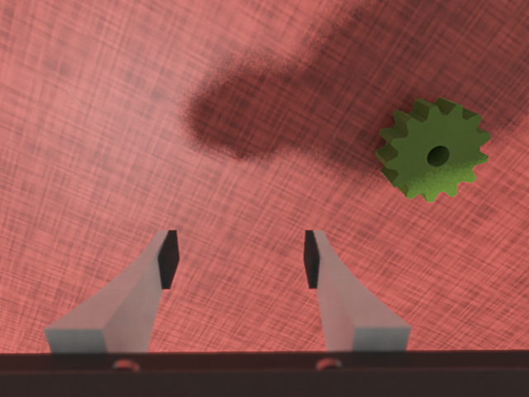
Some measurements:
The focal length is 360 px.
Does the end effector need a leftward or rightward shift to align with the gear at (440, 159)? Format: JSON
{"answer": "right"}
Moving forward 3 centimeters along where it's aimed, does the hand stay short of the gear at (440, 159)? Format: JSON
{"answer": true}
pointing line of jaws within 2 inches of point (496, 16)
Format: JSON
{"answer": false}
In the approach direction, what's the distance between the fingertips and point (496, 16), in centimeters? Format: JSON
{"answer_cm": 5.9}
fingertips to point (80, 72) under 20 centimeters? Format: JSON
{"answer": true}
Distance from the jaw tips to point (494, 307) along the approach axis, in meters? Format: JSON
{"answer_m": 0.060}
